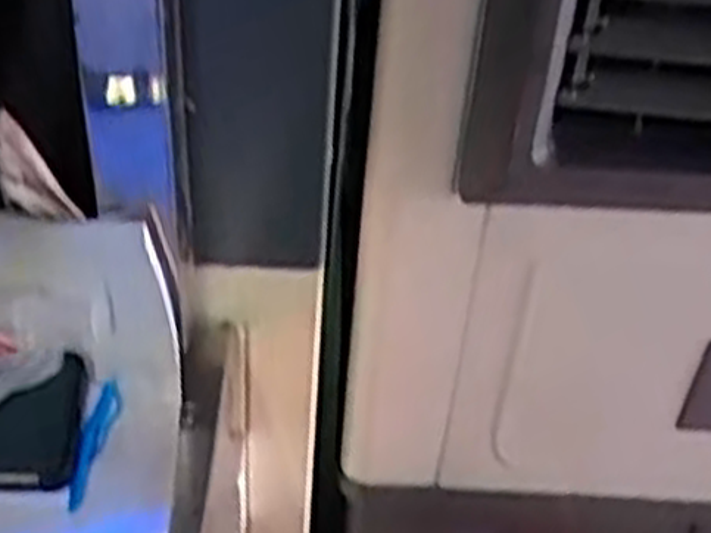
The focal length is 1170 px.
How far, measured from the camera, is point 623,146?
0.655 m

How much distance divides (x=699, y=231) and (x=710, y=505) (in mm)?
263

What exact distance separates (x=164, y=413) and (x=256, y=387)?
11.1 centimetres

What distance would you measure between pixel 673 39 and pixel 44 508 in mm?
387

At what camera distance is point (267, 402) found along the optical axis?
69.3cm

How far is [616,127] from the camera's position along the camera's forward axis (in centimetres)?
64.9

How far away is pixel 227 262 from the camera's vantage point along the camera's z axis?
0.628 m

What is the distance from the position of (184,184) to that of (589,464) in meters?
0.404

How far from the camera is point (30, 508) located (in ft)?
1.718

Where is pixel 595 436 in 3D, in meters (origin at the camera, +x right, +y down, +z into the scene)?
(0.166, 0.119, 0.821)

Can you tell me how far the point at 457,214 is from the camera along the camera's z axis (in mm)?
687

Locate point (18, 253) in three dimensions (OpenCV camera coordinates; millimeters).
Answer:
(-168, -6, 574)

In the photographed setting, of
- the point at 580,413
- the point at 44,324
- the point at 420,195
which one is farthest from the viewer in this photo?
the point at 580,413

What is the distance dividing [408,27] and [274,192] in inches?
4.30

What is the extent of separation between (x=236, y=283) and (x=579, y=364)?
10.39 inches

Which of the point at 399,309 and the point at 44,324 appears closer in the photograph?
the point at 44,324

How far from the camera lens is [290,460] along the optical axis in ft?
2.405

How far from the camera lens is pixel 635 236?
0.703 meters

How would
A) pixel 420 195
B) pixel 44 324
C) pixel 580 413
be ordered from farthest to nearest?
pixel 580 413
pixel 420 195
pixel 44 324

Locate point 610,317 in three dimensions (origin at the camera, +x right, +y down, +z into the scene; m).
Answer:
(0.158, 0.033, 0.749)

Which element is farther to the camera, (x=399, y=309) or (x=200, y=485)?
(x=399, y=309)

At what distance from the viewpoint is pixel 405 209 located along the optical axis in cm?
68.8

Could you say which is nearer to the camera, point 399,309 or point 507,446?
point 399,309
